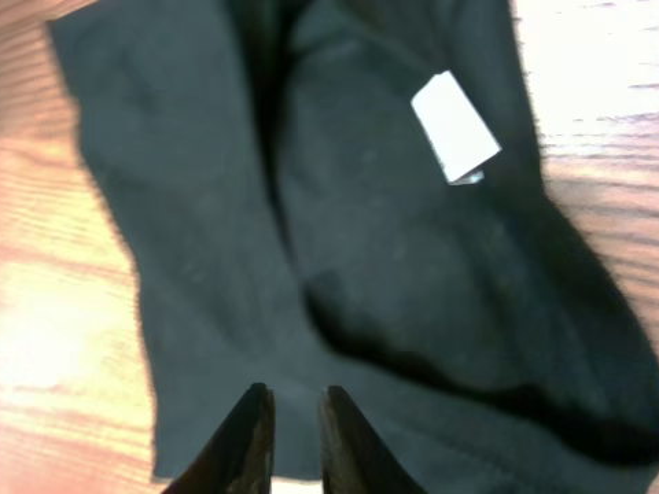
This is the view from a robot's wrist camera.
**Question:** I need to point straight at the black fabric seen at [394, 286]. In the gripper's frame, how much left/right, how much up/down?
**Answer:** right: 4.1 cm / down: 2.1 cm

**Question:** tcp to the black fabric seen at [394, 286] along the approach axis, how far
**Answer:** 9.0 cm

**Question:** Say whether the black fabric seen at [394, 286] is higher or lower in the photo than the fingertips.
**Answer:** higher

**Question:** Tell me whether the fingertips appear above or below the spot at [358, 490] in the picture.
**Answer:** above

